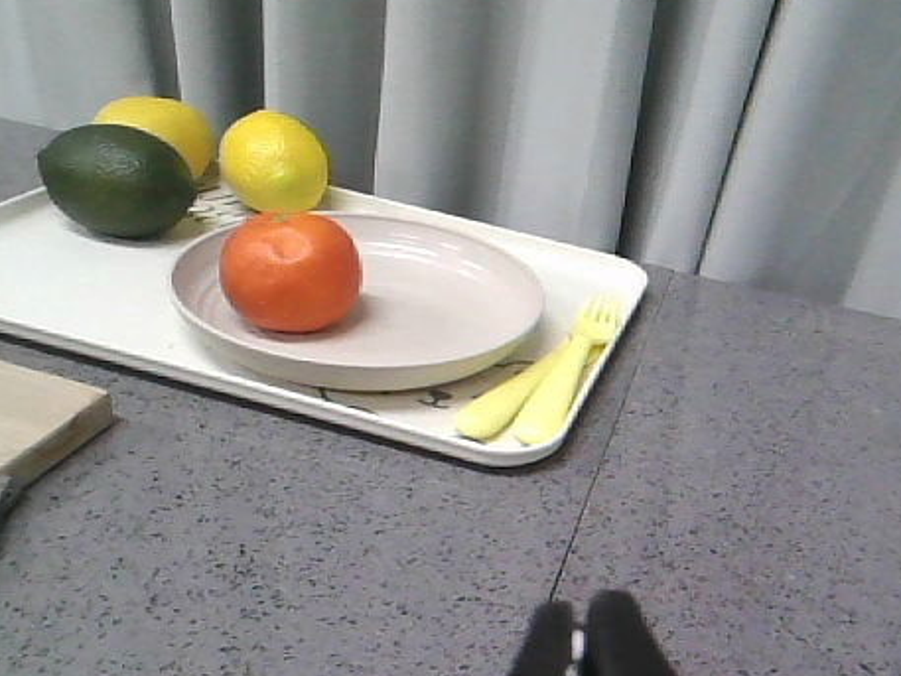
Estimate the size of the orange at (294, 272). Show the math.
Real size ≈ 7.1 cm
Edge pixels: (219, 272), (361, 272)
Size in the image = 361 - 219 = 142 px
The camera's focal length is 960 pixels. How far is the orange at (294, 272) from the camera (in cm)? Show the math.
Distance from the camera = focal length * real size / size in the image = 960 * 7.1 / 142 = 48.0 cm
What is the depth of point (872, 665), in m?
0.366
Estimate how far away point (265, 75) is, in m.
0.692
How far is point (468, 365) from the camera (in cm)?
48.5
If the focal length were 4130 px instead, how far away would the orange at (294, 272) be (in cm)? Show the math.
Distance from the camera = focal length * real size / size in the image = 4130 * 7.1 / 142 = 206.5 cm
